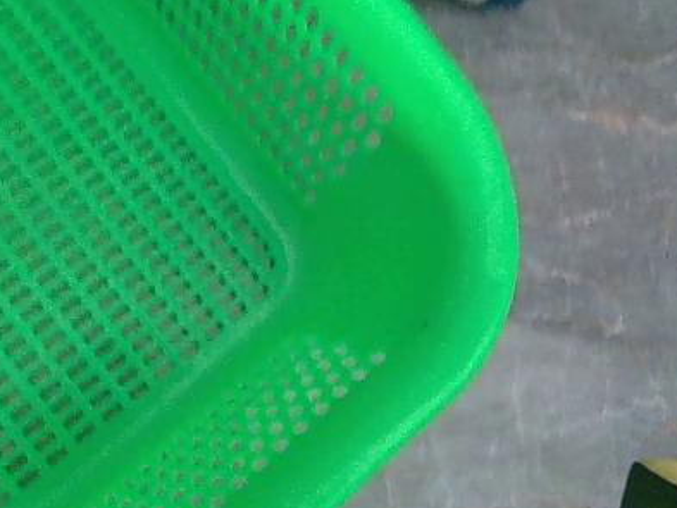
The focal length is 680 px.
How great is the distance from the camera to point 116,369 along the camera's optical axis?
0.242 metres

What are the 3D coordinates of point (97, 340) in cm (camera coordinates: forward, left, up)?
(24.2, 8.8, -3.2)

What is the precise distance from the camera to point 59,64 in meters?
0.254

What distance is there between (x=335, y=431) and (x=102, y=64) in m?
0.172

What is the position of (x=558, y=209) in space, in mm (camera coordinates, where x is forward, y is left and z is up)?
(321, -101, 21)

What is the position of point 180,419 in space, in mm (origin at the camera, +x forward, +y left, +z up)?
(242, 57, -60)

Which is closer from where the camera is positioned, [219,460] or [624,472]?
[219,460]

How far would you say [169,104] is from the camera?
10.46 inches

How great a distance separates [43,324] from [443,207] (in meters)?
0.149

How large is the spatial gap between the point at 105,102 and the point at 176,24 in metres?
0.041

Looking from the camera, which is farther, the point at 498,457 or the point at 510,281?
the point at 498,457

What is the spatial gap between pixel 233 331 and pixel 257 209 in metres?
0.050

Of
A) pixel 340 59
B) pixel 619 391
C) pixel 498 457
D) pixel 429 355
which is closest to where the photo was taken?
pixel 429 355

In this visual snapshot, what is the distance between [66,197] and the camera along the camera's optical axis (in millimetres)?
249

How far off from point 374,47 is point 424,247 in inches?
2.38

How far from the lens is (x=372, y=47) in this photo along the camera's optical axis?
0.644 ft

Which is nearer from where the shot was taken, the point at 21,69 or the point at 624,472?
the point at 21,69

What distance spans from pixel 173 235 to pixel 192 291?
0.024 metres

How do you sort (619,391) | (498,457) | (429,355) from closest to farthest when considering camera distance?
(429,355)
(498,457)
(619,391)

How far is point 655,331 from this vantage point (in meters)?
0.326

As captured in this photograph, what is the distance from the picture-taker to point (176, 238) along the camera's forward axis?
25.8 cm

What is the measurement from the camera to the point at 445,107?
0.637 feet

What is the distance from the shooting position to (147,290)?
254mm
